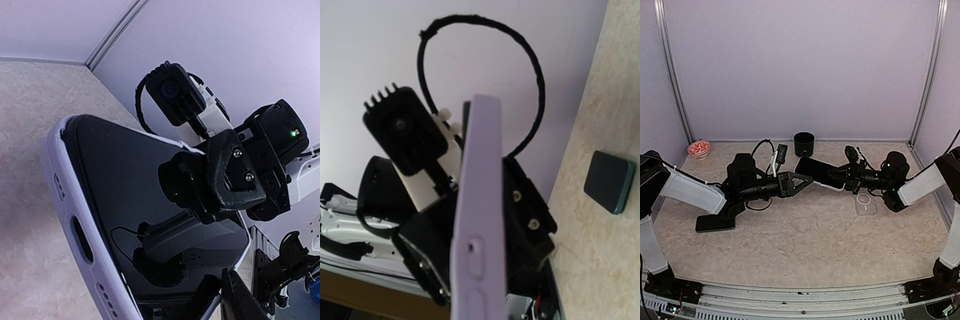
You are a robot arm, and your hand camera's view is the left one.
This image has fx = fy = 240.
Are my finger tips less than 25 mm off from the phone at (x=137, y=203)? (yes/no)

no

